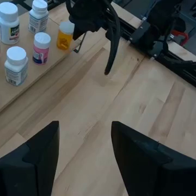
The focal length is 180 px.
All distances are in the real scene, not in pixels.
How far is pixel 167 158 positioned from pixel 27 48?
0.48m

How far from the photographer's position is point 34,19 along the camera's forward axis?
0.46m

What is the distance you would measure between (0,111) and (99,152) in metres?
0.26

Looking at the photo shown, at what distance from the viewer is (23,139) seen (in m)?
0.38

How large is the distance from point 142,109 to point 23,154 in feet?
1.73

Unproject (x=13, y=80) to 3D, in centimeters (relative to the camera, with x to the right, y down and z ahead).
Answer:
(-19.1, -3.9, 37.6)

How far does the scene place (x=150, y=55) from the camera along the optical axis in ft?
2.31

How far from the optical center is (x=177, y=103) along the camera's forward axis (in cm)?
64.1

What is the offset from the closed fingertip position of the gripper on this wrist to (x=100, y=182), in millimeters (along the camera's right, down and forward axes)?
(11, 172, 293)

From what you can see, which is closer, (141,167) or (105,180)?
(141,167)

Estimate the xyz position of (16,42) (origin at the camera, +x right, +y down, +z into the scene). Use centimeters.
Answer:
(-22.3, -15.2, 45.5)

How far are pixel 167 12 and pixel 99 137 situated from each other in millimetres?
448

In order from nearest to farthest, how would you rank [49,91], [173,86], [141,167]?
[141,167] → [49,91] → [173,86]

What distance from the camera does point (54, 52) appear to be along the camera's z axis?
1.613 feet

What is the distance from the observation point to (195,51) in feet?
8.30

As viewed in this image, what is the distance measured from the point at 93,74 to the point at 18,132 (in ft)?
0.95

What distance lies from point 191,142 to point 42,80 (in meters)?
0.48

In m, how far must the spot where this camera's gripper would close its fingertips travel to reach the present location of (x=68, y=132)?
0.34

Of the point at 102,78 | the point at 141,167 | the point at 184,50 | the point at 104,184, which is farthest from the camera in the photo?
the point at 184,50

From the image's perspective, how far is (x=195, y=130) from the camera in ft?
1.98

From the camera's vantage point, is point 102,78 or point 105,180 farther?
point 102,78

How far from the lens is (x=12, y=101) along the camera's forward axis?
0.41 m

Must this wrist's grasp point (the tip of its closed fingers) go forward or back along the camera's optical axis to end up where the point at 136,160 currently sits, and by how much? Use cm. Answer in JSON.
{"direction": "back", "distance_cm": 3.1}

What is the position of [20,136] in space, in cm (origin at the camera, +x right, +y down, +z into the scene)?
(-17.8, 8.8, 38.2)

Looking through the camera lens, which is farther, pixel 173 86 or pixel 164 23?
pixel 173 86

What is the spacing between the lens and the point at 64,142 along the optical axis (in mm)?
416

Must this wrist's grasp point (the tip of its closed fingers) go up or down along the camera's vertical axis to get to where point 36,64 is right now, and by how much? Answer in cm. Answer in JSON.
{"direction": "up", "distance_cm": 10.8}
